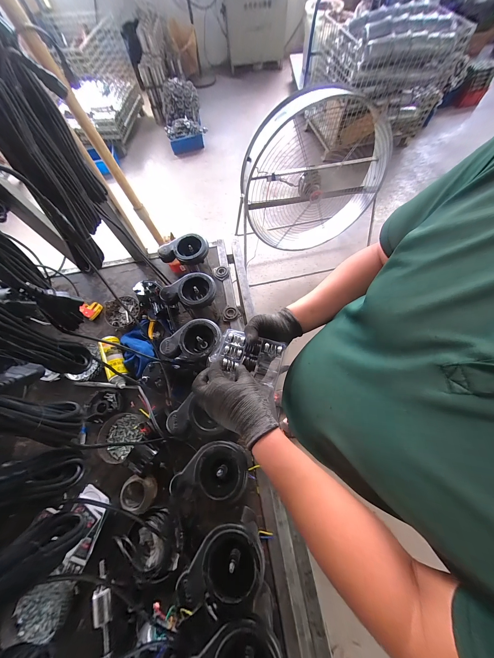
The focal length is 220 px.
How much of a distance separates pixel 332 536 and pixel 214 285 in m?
0.603

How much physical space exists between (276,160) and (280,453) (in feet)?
4.557

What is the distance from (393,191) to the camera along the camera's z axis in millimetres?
2164

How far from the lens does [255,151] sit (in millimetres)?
1135

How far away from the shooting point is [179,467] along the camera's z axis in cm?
64.6

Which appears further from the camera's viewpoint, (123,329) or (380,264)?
(123,329)

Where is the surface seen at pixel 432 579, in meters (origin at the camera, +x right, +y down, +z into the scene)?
(0.200, 0.271, 0.234)

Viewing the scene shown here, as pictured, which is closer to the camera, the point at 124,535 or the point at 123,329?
the point at 124,535

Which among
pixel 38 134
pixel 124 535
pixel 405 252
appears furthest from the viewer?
pixel 124 535

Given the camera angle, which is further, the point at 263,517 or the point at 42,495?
the point at 263,517

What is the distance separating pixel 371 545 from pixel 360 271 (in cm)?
41.9

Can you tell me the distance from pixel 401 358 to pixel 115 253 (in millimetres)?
1492

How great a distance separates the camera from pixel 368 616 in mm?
226

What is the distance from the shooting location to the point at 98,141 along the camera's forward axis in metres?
0.612

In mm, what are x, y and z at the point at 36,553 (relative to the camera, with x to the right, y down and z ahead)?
(-274, 292, 281)

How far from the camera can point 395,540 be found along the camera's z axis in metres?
0.263

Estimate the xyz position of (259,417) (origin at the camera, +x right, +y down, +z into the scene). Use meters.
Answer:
(0.020, 0.138, 0.337)

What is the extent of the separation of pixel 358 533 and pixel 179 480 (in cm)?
36.1

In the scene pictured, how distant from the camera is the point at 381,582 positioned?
22.7 cm

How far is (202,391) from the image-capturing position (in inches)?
15.01

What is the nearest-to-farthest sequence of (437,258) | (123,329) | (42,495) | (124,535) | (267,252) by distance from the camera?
(437,258)
(42,495)
(124,535)
(123,329)
(267,252)

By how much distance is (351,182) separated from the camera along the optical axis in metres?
1.352

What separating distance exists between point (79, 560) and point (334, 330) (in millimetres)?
843
